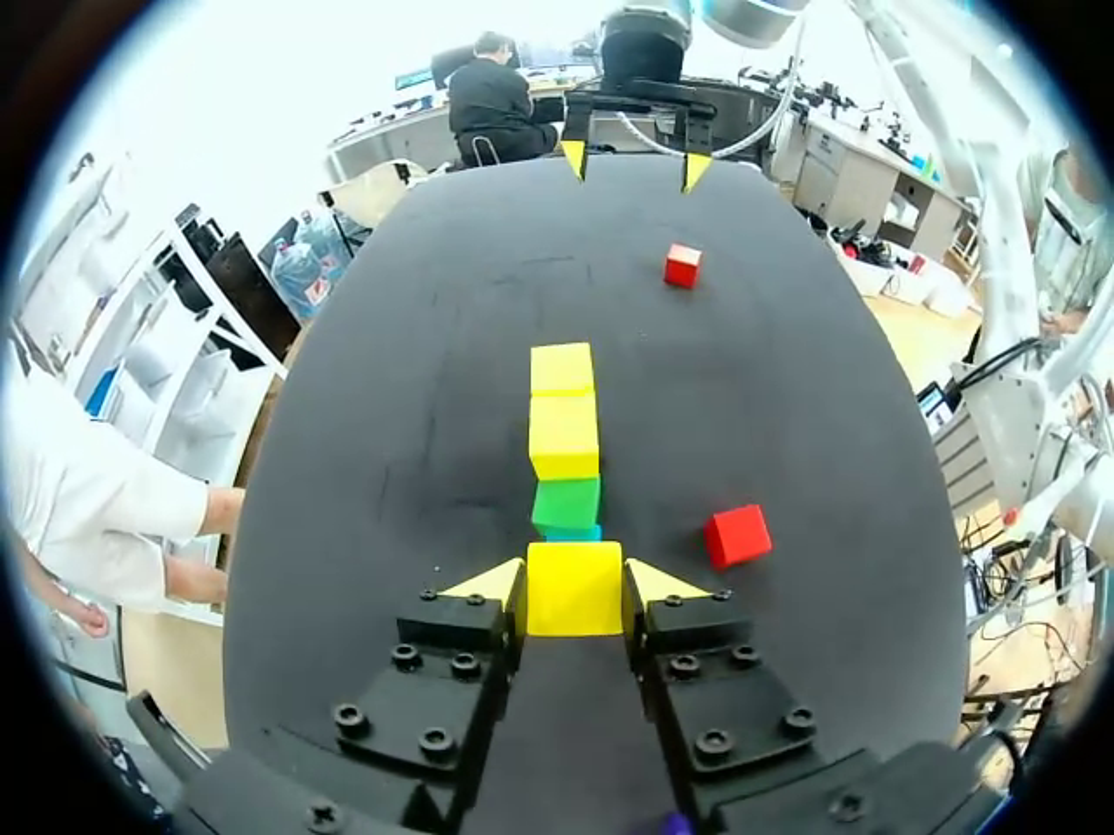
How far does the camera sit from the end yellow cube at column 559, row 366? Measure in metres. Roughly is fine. The depth is 0.18 m.
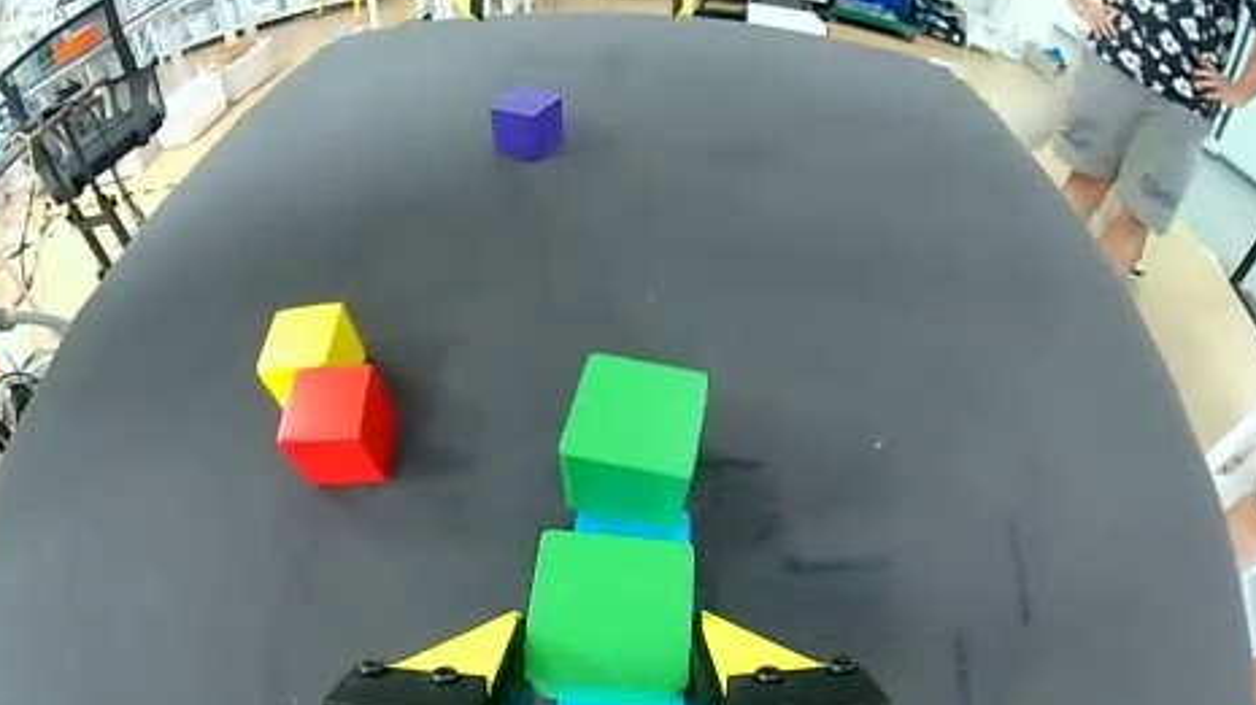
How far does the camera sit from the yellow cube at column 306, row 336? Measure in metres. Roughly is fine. The depth is 0.18 m.
